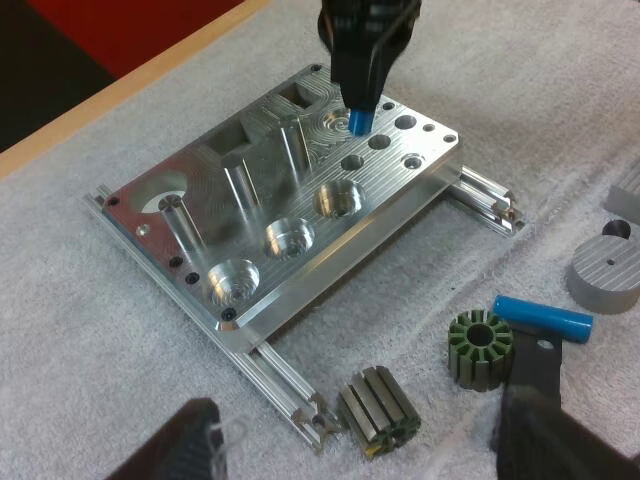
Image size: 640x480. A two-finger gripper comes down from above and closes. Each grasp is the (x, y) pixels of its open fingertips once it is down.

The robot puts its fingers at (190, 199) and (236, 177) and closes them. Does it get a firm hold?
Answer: No

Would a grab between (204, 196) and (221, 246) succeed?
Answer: No

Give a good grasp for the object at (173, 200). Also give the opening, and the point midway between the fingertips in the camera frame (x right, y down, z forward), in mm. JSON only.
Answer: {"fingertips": [[160, 243], [209, 219]], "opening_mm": 38, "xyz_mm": [-108, -14, 446]}

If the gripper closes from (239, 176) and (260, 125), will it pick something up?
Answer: No

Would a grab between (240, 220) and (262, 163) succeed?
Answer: Yes

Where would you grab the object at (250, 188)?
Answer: [[220, 199], [267, 182]]

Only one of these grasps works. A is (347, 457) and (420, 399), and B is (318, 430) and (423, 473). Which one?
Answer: A

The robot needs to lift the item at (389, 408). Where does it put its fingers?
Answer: [[336, 439], [419, 395]]

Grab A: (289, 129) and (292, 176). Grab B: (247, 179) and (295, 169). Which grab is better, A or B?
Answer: A

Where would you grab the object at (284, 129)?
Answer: [[273, 157], [319, 145]]

